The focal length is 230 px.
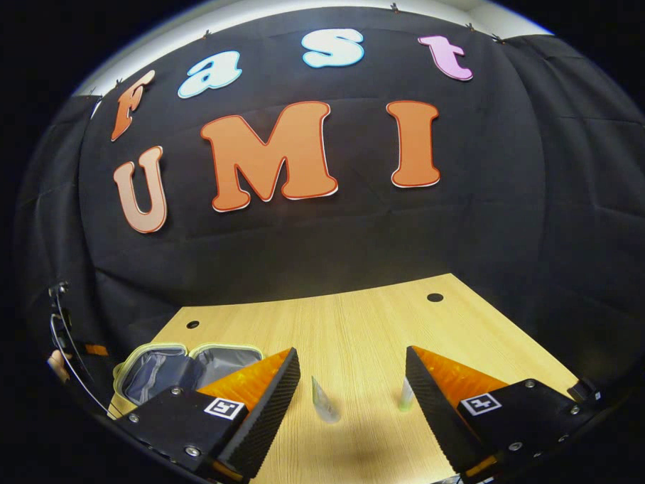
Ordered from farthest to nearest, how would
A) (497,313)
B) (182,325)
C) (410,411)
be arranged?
(182,325)
(497,313)
(410,411)

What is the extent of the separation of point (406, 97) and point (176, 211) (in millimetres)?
779

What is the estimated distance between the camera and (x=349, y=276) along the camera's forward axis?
72.4cm

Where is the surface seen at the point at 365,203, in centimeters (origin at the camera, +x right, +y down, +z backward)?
(11.9, -12.3, -62.6)

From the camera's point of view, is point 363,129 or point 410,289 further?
point 410,289

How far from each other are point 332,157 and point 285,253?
0.34 metres

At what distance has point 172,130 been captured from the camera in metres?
0.50

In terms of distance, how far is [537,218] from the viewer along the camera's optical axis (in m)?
0.54

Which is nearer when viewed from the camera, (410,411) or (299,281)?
(410,411)

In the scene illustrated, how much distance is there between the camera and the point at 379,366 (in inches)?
16.64

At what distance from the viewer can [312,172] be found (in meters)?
0.58

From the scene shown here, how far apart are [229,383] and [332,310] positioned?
60.0cm

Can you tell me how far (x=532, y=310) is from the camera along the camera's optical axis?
57.6cm

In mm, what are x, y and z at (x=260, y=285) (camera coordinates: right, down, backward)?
(-206, 158, -720)

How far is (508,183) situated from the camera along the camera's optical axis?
23.55 inches

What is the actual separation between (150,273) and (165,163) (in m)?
0.45

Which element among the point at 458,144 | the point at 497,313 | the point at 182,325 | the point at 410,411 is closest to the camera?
the point at 410,411

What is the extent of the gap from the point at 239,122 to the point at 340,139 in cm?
28.0

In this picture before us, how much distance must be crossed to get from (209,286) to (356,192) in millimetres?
589

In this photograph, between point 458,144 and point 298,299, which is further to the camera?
point 298,299

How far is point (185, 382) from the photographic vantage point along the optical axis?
12.91 inches

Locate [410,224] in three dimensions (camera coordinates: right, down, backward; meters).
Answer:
(0.266, -0.061, -0.661)

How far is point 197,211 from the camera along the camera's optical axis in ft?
1.98
